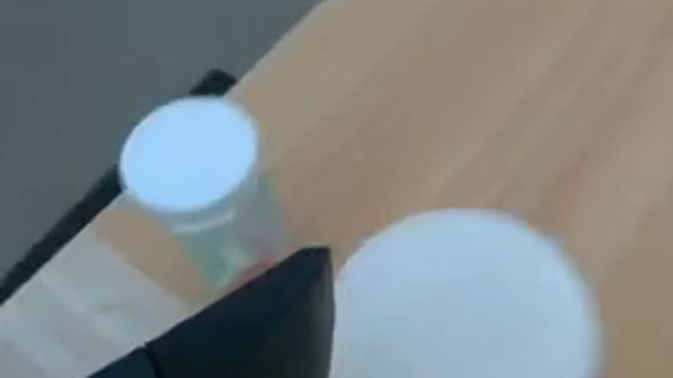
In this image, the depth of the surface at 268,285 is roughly 9 centimetres.
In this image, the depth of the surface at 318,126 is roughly 23 centimetres.
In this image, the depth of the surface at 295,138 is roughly 23 centimetres.
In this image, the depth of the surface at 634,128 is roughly 22 centimetres.
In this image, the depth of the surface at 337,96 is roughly 24 centimetres.
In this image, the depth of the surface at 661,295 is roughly 19 centimetres.
